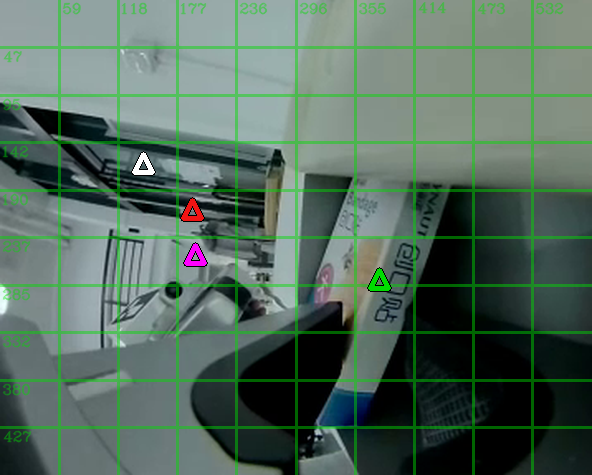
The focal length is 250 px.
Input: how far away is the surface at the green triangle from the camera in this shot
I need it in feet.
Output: 0.3 feet.
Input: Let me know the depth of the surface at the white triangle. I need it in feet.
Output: 7.1 feet.
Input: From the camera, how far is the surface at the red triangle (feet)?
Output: 11.0 feet.
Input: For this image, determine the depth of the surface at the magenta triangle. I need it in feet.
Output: 16.1 feet.
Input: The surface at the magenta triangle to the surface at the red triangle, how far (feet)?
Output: 5.8 feet.
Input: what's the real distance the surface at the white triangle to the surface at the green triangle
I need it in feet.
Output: 8.5 feet.
